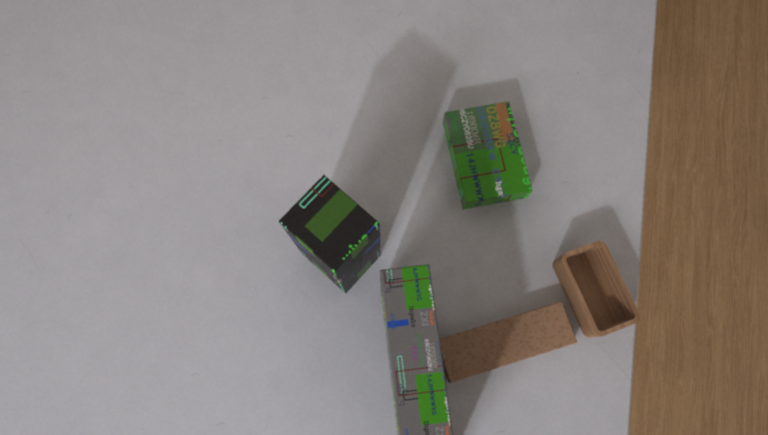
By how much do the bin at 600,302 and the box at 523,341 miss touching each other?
0.009 m.
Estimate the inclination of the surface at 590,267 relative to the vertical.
90°.
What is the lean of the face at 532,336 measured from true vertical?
90°.
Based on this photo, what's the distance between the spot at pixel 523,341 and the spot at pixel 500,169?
0.136 m.
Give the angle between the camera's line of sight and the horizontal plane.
75°.
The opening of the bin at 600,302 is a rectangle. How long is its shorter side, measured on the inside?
0.031 m.
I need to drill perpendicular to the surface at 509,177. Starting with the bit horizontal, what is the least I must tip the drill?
90°.
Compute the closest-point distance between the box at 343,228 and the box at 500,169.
0.078 m.
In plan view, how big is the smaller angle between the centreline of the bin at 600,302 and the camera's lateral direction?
69°.
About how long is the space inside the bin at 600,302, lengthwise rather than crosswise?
0.060 m.
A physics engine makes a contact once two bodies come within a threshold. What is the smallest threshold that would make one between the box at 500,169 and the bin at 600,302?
0.055 m.
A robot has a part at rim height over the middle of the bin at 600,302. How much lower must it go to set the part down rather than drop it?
0.021 m.
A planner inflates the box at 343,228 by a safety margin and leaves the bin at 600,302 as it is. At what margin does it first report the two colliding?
0.139 m.
